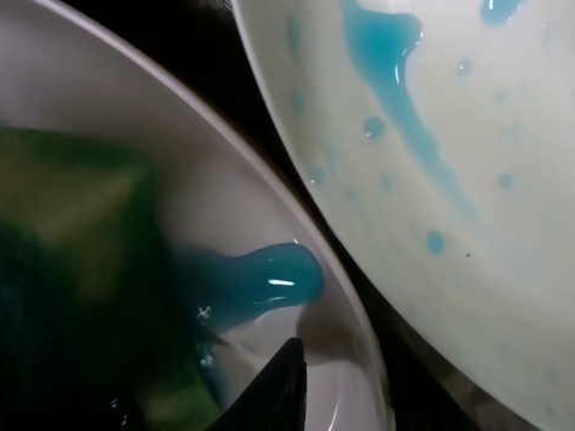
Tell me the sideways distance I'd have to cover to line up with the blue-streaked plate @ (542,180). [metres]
0.040 to the right
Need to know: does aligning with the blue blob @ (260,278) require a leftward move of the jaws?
yep
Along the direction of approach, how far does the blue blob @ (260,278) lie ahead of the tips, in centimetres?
1.0
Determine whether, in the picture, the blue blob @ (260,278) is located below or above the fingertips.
above
